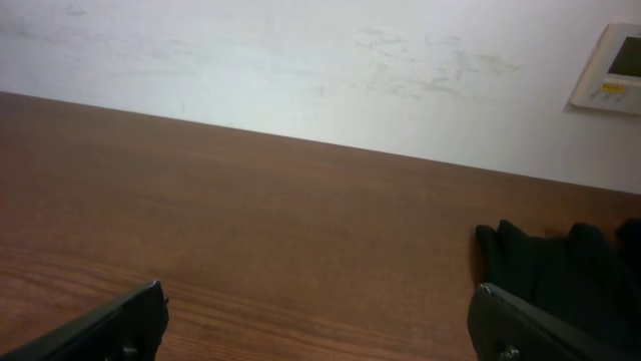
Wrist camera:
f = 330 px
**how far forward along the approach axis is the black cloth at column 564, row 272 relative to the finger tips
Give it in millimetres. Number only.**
222

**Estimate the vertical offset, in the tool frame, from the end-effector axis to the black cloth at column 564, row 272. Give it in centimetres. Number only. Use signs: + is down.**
17.9

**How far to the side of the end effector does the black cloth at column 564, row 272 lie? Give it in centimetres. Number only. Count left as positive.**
-28.2

